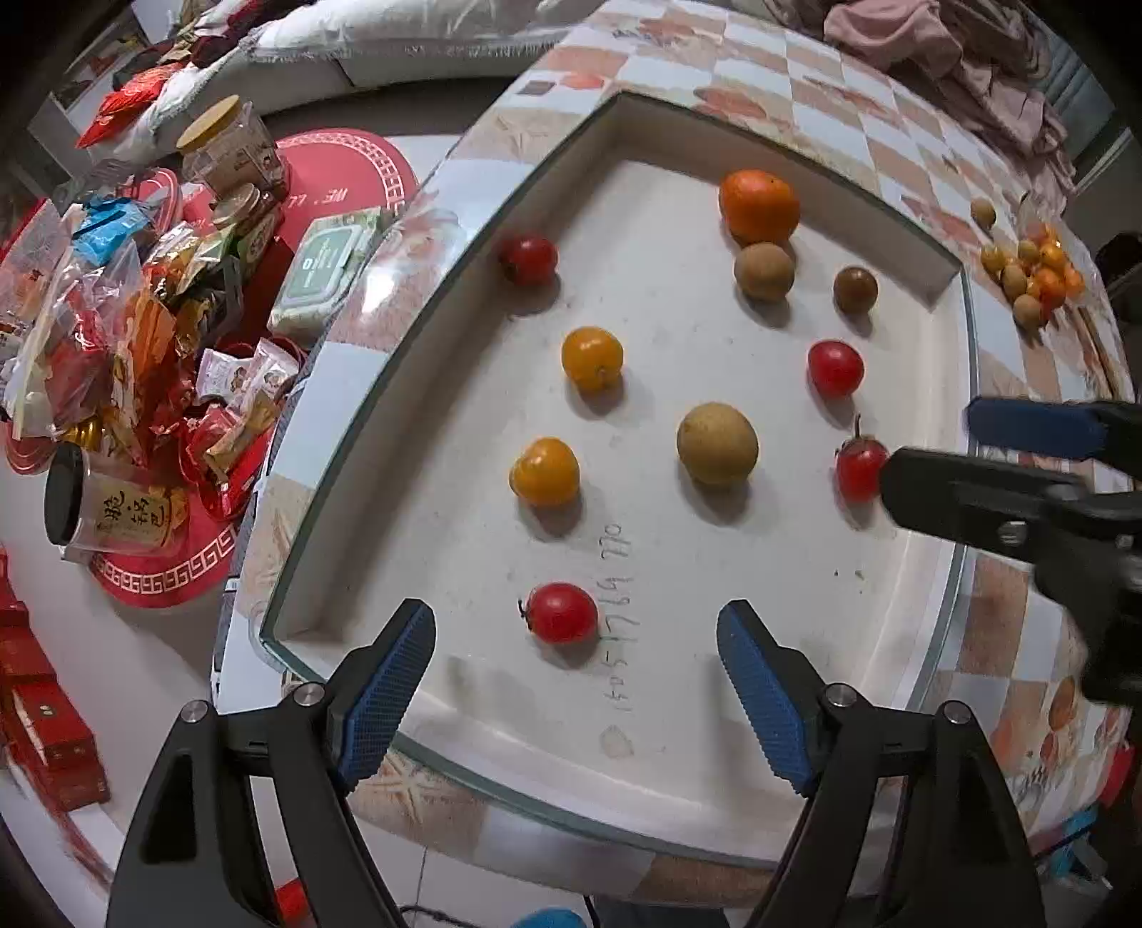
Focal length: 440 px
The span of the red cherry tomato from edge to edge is 22 millimeters.
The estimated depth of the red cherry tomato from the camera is 125 millimeters.
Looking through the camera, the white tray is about 143 millimeters away.
